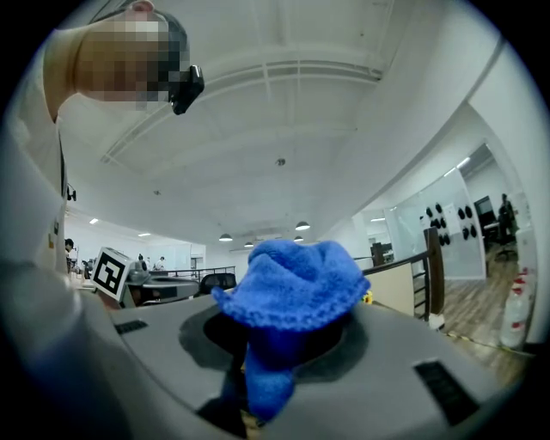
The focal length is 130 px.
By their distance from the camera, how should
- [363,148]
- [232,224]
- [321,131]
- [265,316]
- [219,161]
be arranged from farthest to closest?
[232,224] → [219,161] → [321,131] → [363,148] → [265,316]

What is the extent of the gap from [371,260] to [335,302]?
10.586 feet

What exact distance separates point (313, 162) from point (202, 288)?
3560mm

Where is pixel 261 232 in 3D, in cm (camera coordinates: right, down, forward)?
(-77.2, 54.6, 687.0)

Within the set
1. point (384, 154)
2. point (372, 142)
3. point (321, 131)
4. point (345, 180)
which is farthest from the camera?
point (345, 180)

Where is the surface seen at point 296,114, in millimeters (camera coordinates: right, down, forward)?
(377, -2039, 2033)

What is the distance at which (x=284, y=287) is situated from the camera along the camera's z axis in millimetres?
69

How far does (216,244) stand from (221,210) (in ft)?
8.697

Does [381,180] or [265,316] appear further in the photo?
[381,180]

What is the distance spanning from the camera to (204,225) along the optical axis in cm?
501.5

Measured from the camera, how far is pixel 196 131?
6.619 feet

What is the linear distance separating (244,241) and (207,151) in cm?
535.1

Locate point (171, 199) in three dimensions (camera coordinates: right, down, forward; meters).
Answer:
(-3.148, -0.677, 3.260)

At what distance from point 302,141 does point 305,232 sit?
17.199 ft

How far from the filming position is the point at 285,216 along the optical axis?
5787 mm

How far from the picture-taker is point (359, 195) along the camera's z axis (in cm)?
266.5

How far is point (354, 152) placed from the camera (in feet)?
8.047

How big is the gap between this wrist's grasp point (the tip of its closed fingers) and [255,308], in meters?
0.044

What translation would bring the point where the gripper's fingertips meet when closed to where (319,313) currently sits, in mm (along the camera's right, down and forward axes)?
(30, -4, -46)

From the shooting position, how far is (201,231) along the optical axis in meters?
5.053

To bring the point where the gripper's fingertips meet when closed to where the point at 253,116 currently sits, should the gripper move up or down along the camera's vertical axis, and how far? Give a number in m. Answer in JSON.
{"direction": "up", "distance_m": 2.025}

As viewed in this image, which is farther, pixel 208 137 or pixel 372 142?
pixel 208 137

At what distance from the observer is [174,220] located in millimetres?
3685

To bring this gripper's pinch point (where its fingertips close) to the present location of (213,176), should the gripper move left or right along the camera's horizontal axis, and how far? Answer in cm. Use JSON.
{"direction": "left", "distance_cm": 167.2}

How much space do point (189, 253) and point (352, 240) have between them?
6884 millimetres

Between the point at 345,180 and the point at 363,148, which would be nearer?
the point at 363,148

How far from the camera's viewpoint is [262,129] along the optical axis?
2.277m
